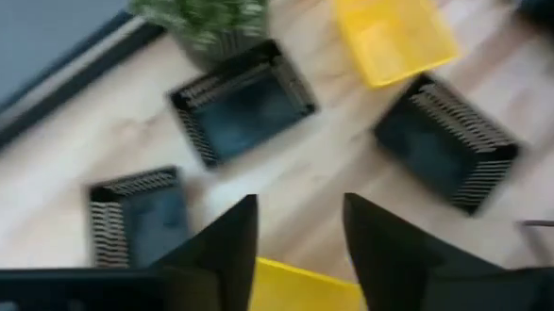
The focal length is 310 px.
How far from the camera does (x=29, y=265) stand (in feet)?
1.253

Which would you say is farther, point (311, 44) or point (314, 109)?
point (311, 44)

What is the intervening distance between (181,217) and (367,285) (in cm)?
34.2

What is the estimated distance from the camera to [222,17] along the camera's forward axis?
28.3cm

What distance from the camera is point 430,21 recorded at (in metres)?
0.397

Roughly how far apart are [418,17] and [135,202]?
1.486ft

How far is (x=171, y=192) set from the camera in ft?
1.310

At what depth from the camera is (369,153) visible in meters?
0.413

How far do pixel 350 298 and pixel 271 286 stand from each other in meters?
0.093

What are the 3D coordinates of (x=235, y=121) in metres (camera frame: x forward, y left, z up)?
(0.418, 0.057, 0.047)

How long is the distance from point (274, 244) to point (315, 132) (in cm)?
15.8

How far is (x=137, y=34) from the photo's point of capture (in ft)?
1.451

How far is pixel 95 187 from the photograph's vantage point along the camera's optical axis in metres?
0.358

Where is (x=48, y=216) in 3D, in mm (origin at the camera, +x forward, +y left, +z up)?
(394, 301, -80)

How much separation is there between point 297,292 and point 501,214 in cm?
28.3

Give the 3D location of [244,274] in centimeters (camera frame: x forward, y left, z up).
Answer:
(8.0, 0.8, -3.1)

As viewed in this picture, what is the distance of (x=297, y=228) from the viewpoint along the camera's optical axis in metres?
0.393

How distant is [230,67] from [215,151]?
0.113 meters

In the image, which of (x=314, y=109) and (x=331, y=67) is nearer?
(x=314, y=109)

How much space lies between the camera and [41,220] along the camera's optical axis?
392mm
